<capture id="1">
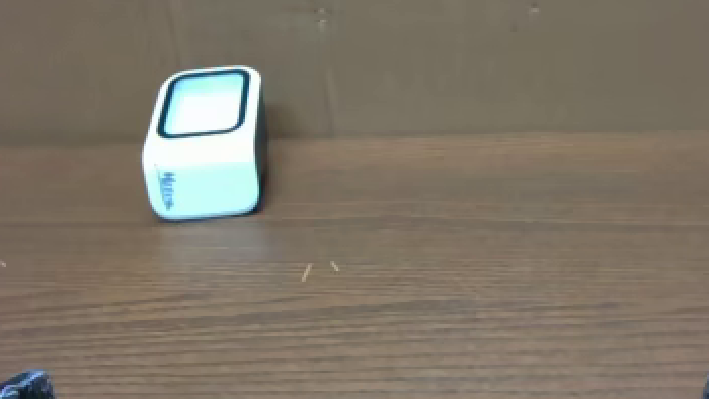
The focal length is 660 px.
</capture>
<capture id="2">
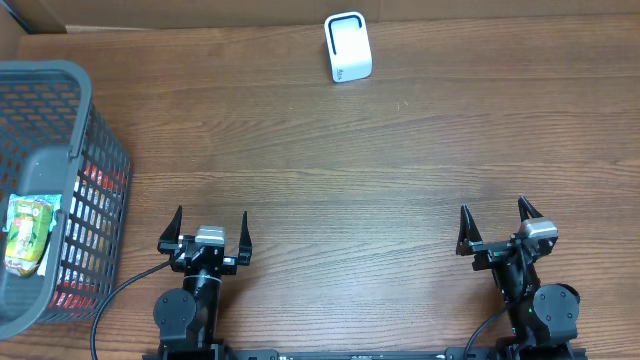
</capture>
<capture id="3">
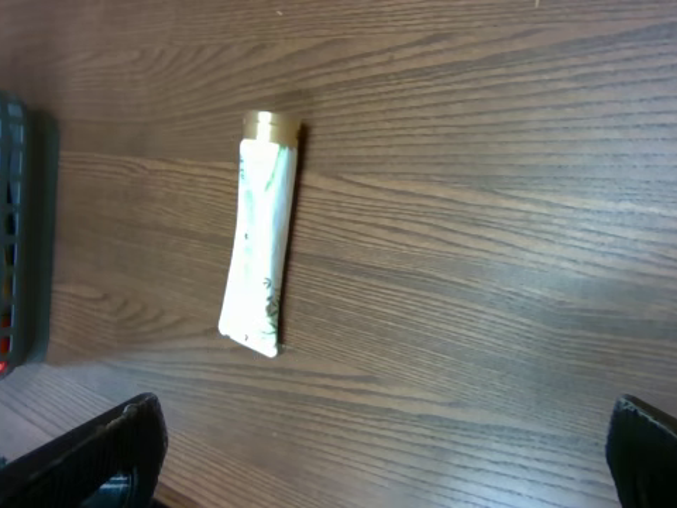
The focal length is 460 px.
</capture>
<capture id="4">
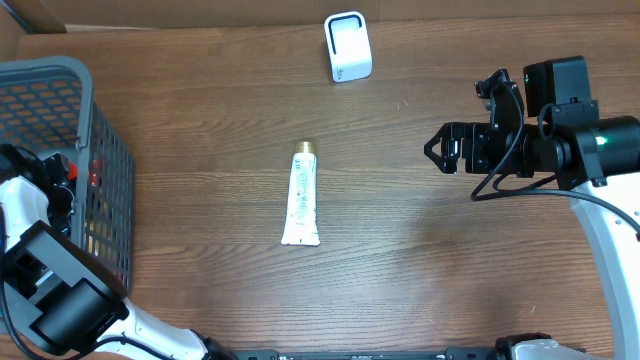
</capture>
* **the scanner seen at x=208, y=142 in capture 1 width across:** 9.4 cm
